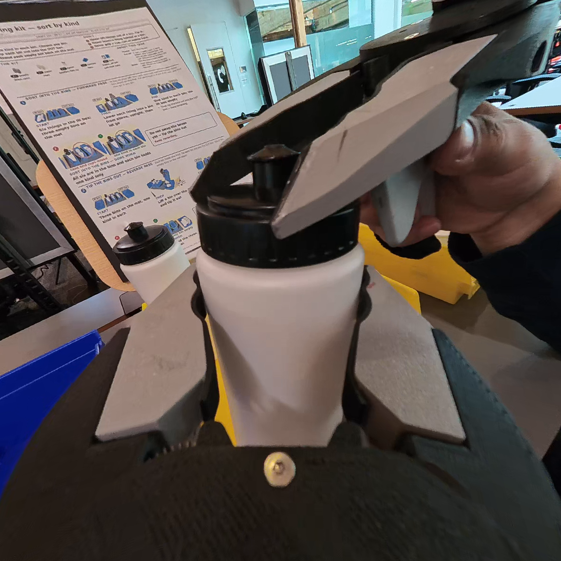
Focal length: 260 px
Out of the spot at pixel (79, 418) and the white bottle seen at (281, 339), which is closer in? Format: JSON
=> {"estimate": "spot at pixel (79, 418)"}
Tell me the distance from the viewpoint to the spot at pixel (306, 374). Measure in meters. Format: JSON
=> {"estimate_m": 0.103}
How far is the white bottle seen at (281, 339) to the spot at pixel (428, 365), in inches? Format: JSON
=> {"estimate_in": 1.8}
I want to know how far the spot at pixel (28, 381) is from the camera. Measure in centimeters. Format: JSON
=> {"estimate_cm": 34.1}
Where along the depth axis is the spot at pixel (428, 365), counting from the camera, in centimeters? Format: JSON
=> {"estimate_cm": 7.4}
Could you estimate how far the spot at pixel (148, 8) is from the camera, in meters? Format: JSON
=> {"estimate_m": 0.502}
